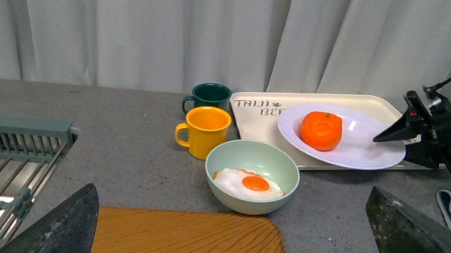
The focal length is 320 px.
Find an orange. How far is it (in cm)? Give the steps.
Pixel: (322, 127)
Edges: (300, 131), (341, 131)
Size in the image = 341 - 300 = 41 px
Real size ≈ 7.1 cm
Depth = focal length · real size / size in the image = 320 · 7.1 / 41 = 55.4 cm
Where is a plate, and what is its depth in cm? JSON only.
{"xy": [357, 152], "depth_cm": 59.4}
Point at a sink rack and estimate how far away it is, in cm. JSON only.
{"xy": [17, 152], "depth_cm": 64.7}
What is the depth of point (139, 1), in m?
0.656
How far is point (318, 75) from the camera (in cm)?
74.1
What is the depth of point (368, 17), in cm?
64.7
